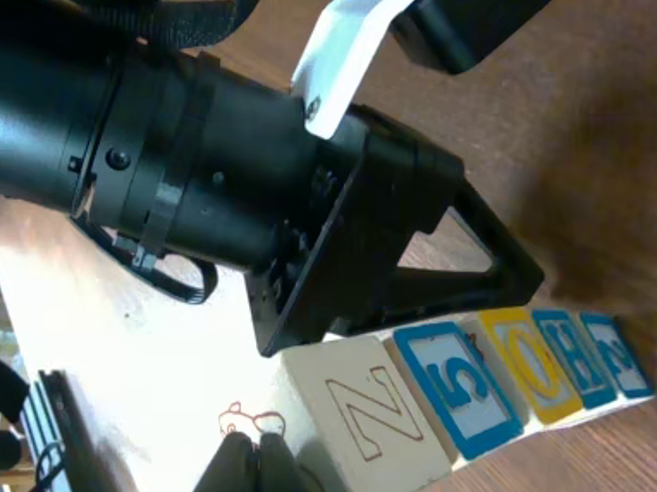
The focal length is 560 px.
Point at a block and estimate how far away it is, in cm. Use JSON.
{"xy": [451, 389], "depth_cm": 12.3}
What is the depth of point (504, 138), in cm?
23.0
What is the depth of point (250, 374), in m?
0.329
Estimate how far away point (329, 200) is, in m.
0.140
